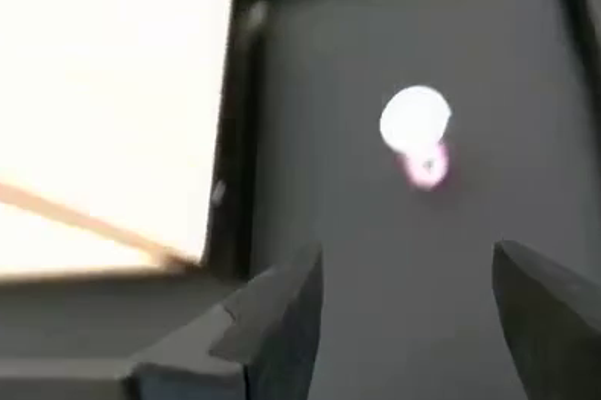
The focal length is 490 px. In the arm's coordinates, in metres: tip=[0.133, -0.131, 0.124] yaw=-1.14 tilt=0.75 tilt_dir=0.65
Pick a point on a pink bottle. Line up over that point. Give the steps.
Pink bottle: at (417, 133)
Where the gripper would land: (437, 315)
Gap right in the image: about -0.002 m
Gap up in the image: about 0.069 m
Image right, in the arm's axes = (cos(yaw), sin(yaw)) = (cos(-1.14), sin(-1.14)) = (0.418, -0.909)
Image up, in the arm's axes = (-sin(yaw), cos(yaw)) = (0.909, 0.418)
Move = gap right * image right + gap up * image up = -0.002 * (0.418, -0.909) + 0.069 * (0.909, 0.418) = (0.062, 0.031) m
Target = tip + move = (0.133, -0.131) + (0.062, 0.031) = (0.195, -0.100) m
Length of the move = sqrt(0.062^2 + 0.031^2) = 0.069 m
Lined up to begin with (within 0.02 m)? 0.069 >= 0.02, so no
